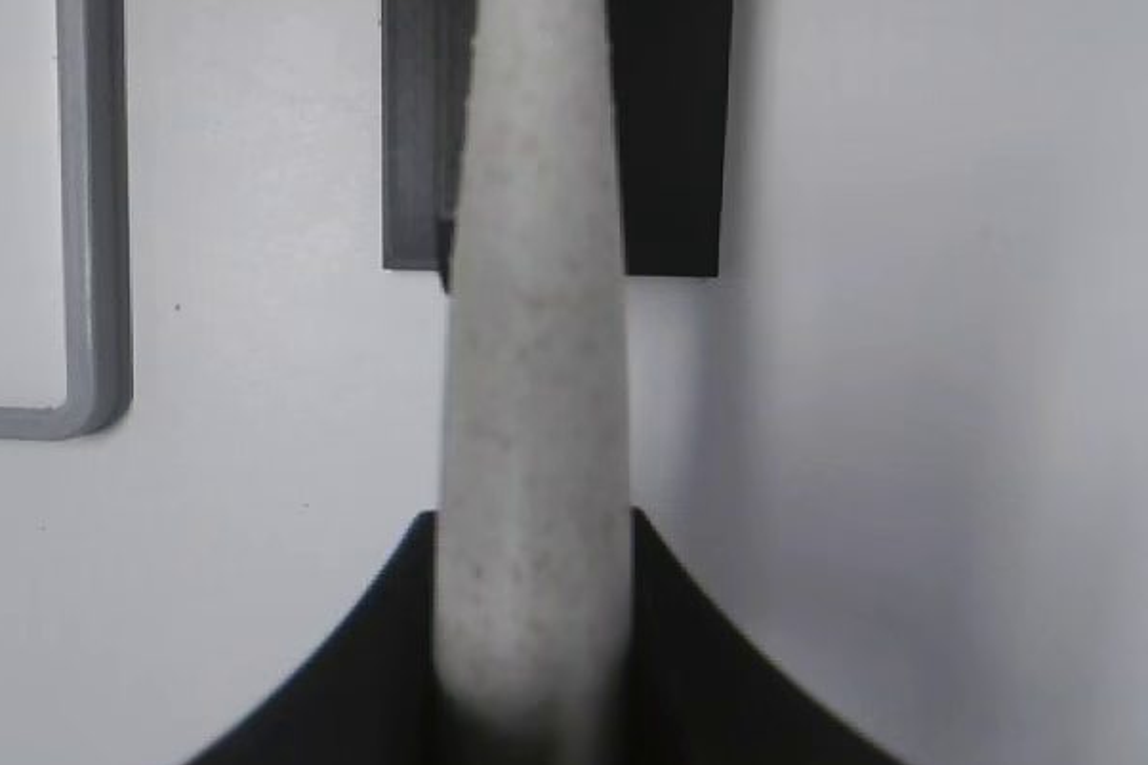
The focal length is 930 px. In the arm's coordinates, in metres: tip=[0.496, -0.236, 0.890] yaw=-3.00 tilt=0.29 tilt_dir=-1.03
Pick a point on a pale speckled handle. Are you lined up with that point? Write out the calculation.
Pale speckled handle: at (534, 390)
Where the gripper would land: (532, 586)
Offset right in the image: about 0.003 m
Offset up in the image: about 0.031 m
Image right, in the arm's axes = (cos(yaw), sin(yaw)) = (cos(-3.00), sin(-3.00)) = (-0.990, -0.141)
Image up, in the arm's axes = (-sin(yaw), cos(yaw)) = (0.141, -0.990)
Move = offset right * image right + offset up * image up = 0.003 * (-0.990, -0.141) + 0.031 * (0.141, -0.990) = (0.001, -0.031) m
Target = tip + move = (0.496, -0.236) + (0.001, -0.031) = (0.497, -0.267) m
Length of the move = sqrt(0.001^2 + (-0.031)^2) = 0.031 m
Lined up (within 0.02 m)? 0.031 >= 0.02, so no
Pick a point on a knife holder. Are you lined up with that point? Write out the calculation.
Knife holder: at (672, 140)
Where the gripper would land: (532, 586)
Offset right in the image: about 0.022 m
Offset up in the image: about 0.067 m
Image right, in the arm's axes = (cos(yaw), sin(yaw)) = (cos(-3.00), sin(-3.00)) = (-0.990, -0.141)
Image up, in the arm's axes = (-sin(yaw), cos(yaw)) = (0.141, -0.990)
Move = offset right * image right + offset up * image up = 0.022 * (-0.990, -0.141) + 0.067 * (0.141, -0.990) = (-0.012, -0.069) m
Target = tip + move = (0.496, -0.236) + (-0.012, -0.069) = (0.484, -0.305) m
Length of the move = sqrt((-0.012)^2 + (-0.069)^2) = 0.070 m
Lined up (within 0.02 m)? 0.070 >= 0.02, so no
